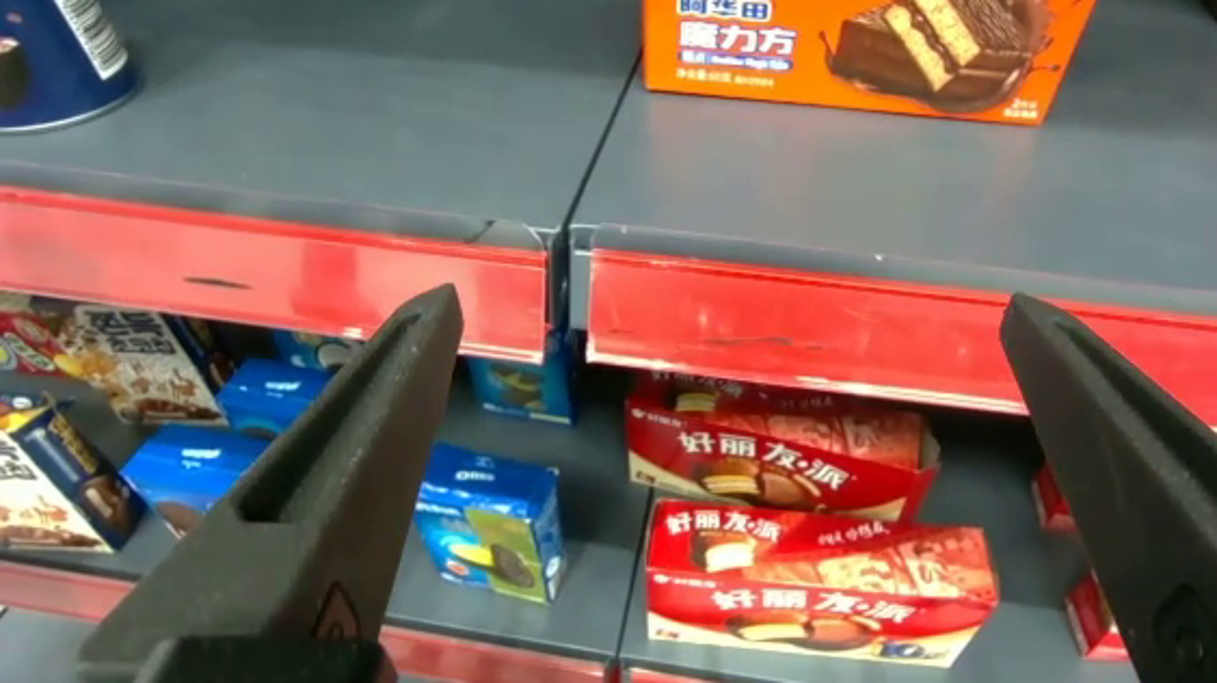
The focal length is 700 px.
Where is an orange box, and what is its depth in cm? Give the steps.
Location: (908, 29)
Edge pixels: (647, 34), (1079, 34)
Apparent size = 1079 - 647 = 432 px
True size ~ 15.2 cm
Depth = focal length * true size / apparent size = 700 * 15.2 / 432 = 24.6 cm
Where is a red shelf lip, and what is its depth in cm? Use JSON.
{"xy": [221, 266], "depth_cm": 23.3}
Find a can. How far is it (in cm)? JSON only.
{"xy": [68, 72], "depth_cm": 25.3}
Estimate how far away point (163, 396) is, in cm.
58.6
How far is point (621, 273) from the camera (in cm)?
21.3
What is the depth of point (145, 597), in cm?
6.5
